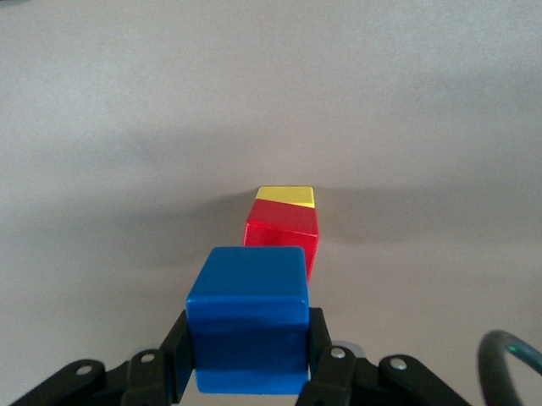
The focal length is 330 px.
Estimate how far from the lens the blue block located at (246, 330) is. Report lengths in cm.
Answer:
13.2 cm
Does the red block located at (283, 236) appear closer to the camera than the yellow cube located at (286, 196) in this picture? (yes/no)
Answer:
yes
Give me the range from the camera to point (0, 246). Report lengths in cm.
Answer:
35.5 cm
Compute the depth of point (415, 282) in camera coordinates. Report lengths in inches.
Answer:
12.9 in
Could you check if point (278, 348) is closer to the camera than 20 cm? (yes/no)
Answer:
yes
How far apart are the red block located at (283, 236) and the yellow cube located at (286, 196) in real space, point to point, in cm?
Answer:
7.0 cm
